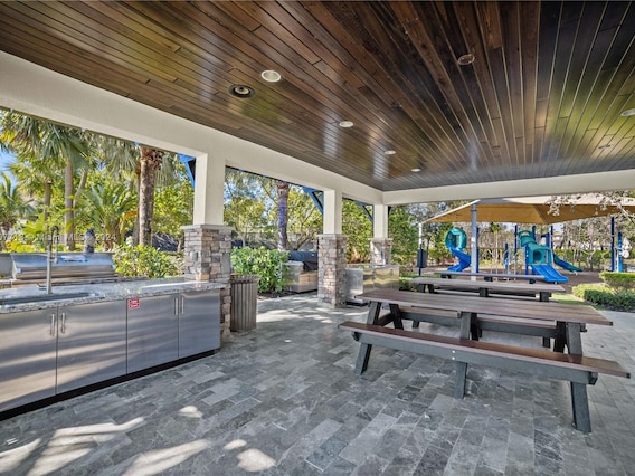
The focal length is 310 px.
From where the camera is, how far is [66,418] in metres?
2.53

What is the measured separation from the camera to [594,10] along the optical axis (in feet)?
6.32

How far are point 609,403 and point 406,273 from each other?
9.17 m

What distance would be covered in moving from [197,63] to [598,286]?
33.1 feet

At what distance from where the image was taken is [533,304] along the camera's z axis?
336 cm

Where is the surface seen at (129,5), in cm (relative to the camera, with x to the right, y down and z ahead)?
(-120, -149, 207)

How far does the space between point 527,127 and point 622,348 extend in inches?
131

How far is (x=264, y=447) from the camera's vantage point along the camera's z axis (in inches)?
84.2

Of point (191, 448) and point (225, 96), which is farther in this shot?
point (225, 96)

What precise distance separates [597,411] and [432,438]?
1.61 m

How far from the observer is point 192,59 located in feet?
8.73

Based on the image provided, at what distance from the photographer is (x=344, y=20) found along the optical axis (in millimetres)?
2124

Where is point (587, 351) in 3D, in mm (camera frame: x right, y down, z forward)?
(3630, 1522, 4054)

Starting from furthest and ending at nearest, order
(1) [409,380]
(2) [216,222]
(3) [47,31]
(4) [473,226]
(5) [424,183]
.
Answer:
(4) [473,226] → (5) [424,183] → (2) [216,222] → (1) [409,380] → (3) [47,31]

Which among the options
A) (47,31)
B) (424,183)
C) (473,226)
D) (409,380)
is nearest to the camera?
(47,31)

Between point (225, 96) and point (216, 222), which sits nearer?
point (225, 96)

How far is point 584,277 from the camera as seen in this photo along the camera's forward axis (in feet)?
42.2

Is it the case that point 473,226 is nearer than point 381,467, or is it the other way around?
point 381,467

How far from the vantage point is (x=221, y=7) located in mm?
2053

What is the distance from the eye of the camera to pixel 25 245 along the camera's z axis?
6768mm

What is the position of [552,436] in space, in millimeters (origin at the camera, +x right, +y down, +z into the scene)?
(1722, 1448, 2217)

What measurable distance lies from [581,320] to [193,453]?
321cm

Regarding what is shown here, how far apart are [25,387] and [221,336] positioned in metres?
2.08
